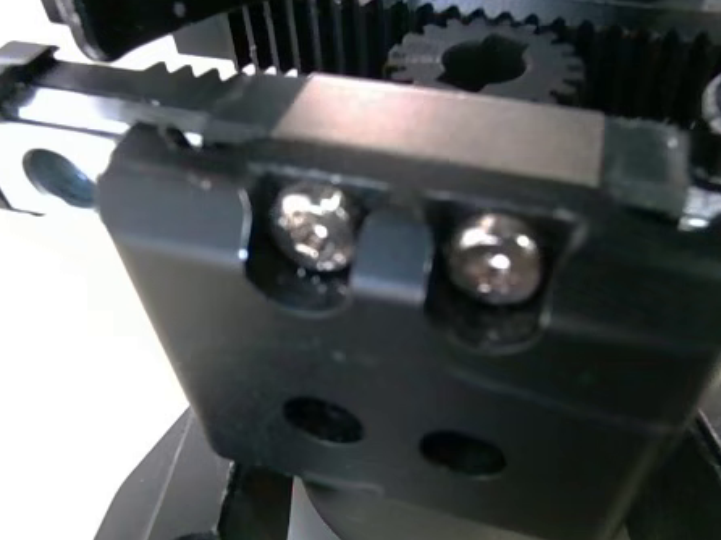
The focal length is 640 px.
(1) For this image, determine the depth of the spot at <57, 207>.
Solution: About 67 mm.
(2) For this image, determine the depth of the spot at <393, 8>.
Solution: About 68 mm.
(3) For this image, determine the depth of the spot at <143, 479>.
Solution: About 66 mm.
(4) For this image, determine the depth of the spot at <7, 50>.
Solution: About 66 mm.
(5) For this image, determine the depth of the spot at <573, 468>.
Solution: About 48 mm.
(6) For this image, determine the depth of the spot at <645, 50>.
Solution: About 63 mm.
